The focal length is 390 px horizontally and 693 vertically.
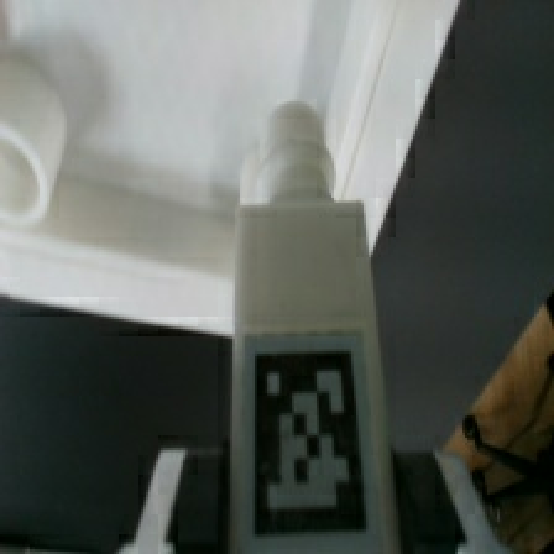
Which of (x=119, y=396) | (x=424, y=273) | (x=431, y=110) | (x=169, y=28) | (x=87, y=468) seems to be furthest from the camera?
(x=87, y=468)

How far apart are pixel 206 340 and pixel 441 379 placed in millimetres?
178

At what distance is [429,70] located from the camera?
0.495ft

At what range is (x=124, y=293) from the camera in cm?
20.1

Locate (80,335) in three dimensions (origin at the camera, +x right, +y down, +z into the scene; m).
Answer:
(-0.132, 0.023, 0.259)

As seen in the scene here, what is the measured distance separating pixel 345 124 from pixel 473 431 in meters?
1.857

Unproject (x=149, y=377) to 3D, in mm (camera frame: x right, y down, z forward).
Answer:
(-95, 42, 283)

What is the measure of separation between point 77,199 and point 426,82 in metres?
0.162

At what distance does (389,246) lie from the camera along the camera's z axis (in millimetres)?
234

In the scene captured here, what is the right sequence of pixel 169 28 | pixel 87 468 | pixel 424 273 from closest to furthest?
pixel 169 28
pixel 424 273
pixel 87 468

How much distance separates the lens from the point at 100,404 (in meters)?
0.295

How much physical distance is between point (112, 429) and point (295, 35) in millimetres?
235

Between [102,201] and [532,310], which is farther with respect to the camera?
[532,310]

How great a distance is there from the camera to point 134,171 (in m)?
0.199

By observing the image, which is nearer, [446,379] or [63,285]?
[63,285]

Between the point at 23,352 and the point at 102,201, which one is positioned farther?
the point at 23,352

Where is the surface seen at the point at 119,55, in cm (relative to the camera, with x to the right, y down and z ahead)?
(-7.1, -5.4, 17.3)

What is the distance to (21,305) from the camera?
242 millimetres

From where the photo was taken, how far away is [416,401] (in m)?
0.312

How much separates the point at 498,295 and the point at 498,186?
5.9cm

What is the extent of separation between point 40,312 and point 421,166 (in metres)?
0.233

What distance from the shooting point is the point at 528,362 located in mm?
1591

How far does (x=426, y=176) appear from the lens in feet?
0.695
